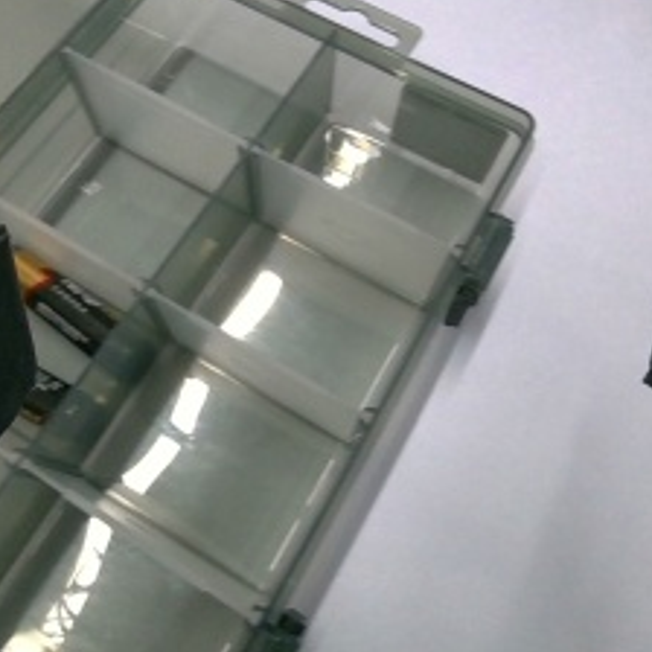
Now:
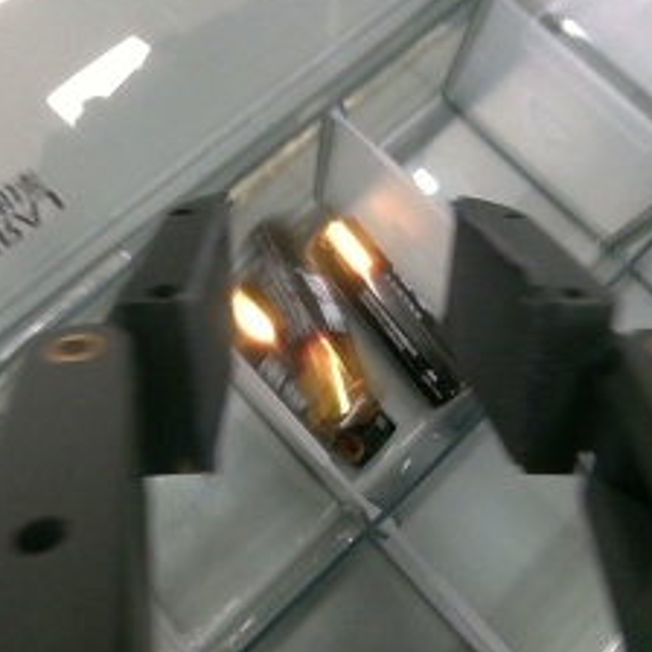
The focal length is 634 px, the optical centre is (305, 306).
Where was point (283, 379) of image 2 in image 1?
out of view
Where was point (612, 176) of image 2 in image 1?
[212, 161]
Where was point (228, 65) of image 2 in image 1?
out of view
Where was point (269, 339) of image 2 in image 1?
out of view
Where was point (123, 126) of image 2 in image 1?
out of view
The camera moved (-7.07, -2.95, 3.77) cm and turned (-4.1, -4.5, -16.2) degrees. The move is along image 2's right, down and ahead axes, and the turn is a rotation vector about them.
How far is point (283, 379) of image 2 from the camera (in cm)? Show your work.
Same point in image 1: out of view, so can't triangulate
Estimated depth ≈ 14.8 cm
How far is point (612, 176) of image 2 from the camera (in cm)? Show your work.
Same point in image 1: (212, 161)
Lens distortion: small
With the camera's turn undone = (212, 161) rotated by (4.1, 4.5, 16.2) degrees = (311, 100)
Parallax in x = 311 - 612 = -301 px
Pixels from centre = 311 - 305 = 6 px
Depth = (focal length × move right - pixels from centre × move ahead) / parallax = (634 × (-7.07) - 6 × 3.77) / (-301) = (-4482.38 - 22.62) / (-301) = -4505 / (-301) = 15.0 cm
